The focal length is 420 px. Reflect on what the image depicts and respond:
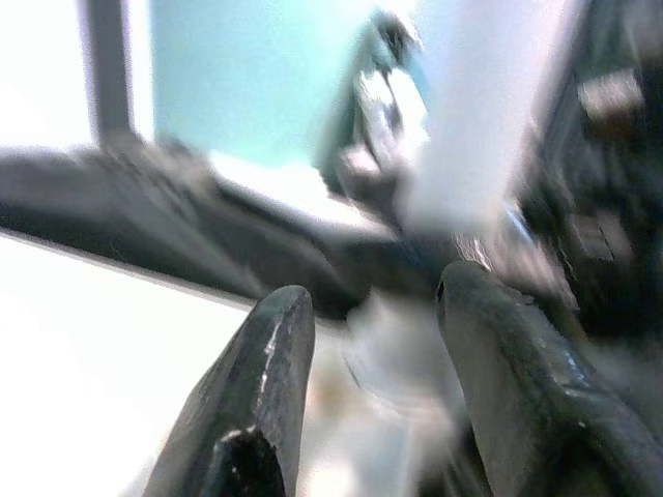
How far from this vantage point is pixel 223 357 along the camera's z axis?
6.9 cm

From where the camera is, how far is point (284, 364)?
0.230ft

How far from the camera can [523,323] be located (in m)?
0.07

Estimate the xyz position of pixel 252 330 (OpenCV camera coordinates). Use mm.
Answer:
(-15, 14, 73)

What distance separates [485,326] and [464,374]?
2.2 centimetres

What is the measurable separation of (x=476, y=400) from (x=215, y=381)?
51 millimetres

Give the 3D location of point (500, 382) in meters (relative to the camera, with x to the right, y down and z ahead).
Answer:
(0.026, 0.022, 0.067)

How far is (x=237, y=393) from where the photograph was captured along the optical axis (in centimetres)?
6.1

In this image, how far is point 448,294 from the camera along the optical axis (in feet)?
0.31

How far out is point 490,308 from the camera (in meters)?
0.07

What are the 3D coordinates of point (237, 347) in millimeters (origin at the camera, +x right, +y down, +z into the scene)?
(-17, 16, 69)

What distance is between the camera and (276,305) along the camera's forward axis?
81mm

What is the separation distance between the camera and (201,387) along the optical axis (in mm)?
66

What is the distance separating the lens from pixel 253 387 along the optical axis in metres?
0.06
